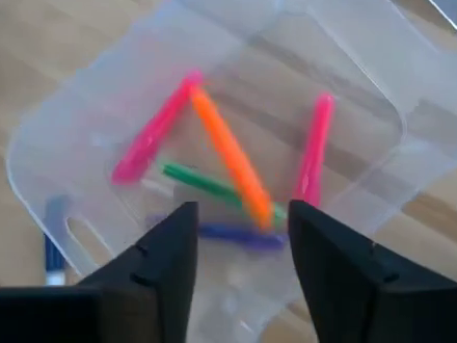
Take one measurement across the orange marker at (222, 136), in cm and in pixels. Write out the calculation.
Real size ≈ 10.2 cm
Edges: (197, 86), (271, 229)
Apparent size = √((271 − 197)² + (229 − 86)²) = 161 px
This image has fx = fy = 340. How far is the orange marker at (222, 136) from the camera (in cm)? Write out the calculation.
Distance from the camera = focal length × real size / apparent size = 340 × 10.2 / 161 = 21.5 cm
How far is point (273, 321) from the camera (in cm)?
20.9
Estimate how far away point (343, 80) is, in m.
0.217
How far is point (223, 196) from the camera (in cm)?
21.6
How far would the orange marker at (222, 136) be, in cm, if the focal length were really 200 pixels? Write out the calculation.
Distance from the camera = focal length × real size / apparent size = 200 × 10.2 / 161 = 12.7 cm
